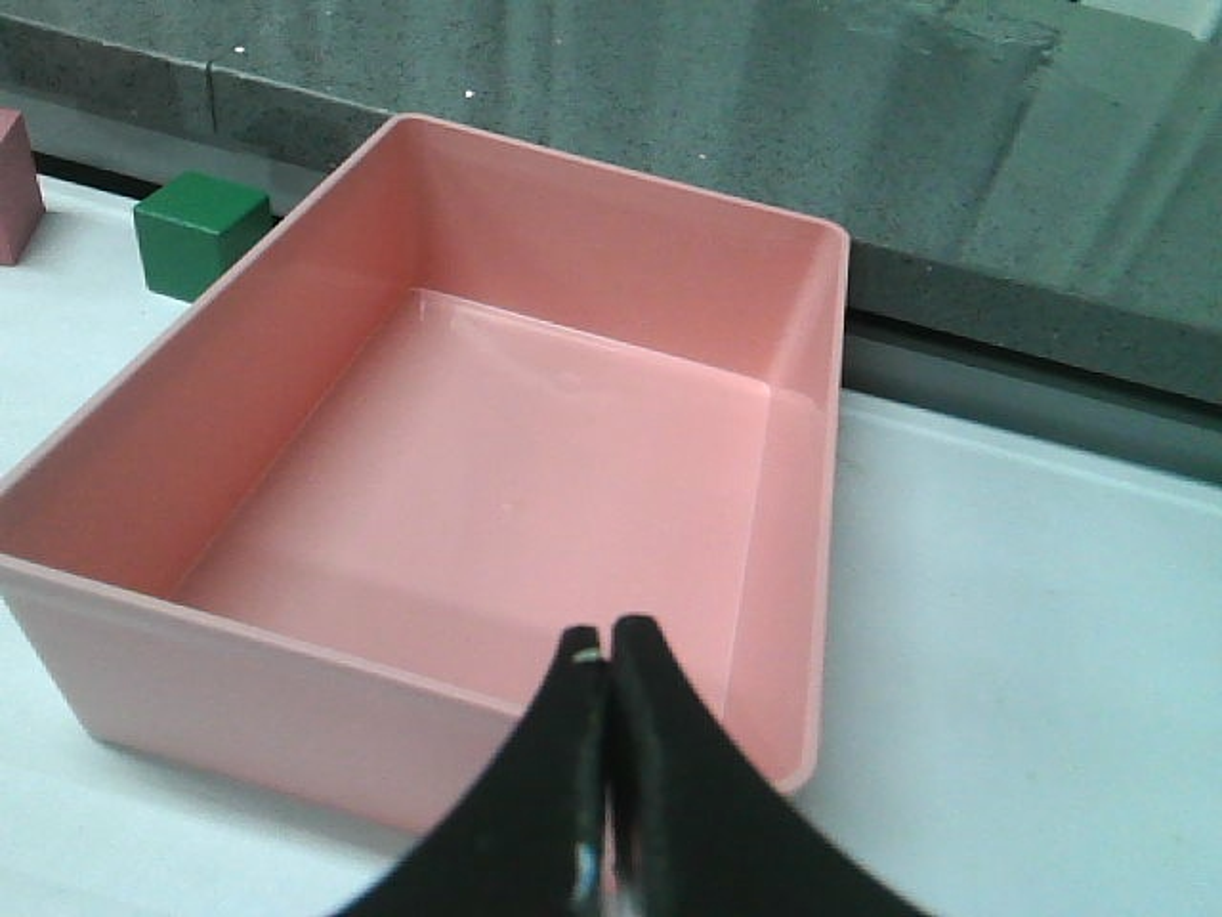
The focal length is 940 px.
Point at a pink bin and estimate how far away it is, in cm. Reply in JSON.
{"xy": [506, 400], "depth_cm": 48.9}
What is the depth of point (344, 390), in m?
0.471
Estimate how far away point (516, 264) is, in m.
0.529
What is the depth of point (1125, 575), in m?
0.473
